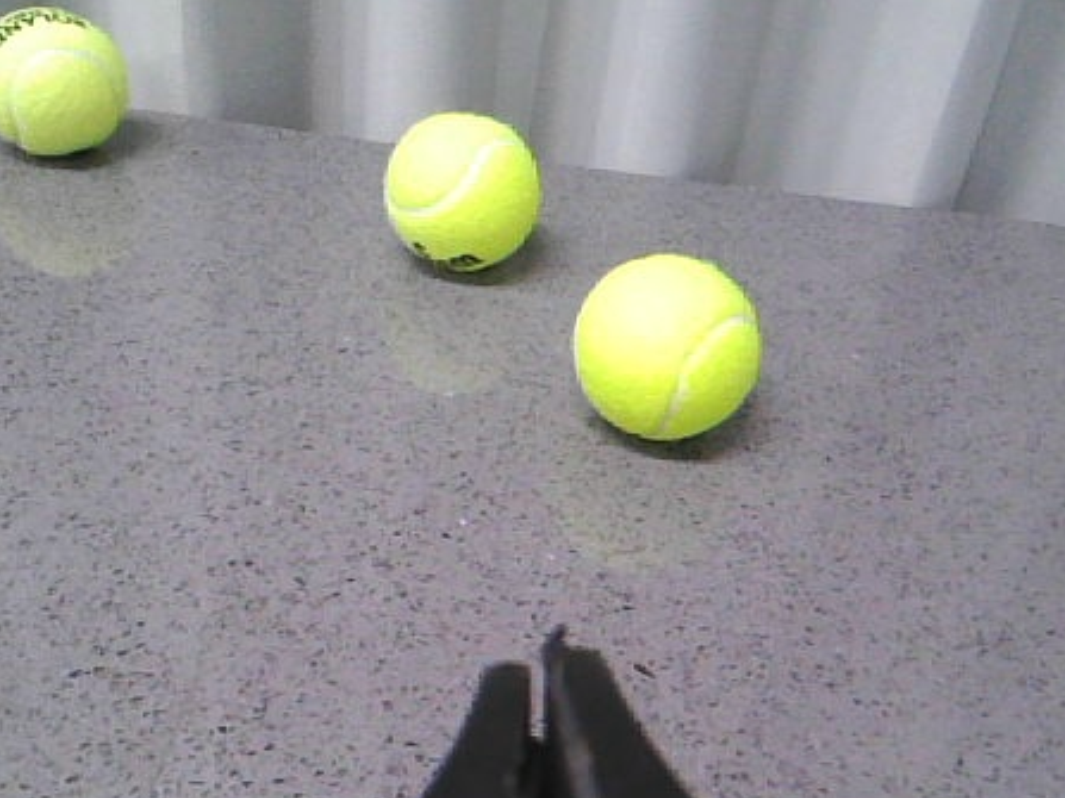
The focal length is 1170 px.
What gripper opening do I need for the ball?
0.066 m.
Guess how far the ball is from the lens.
0.391 m.
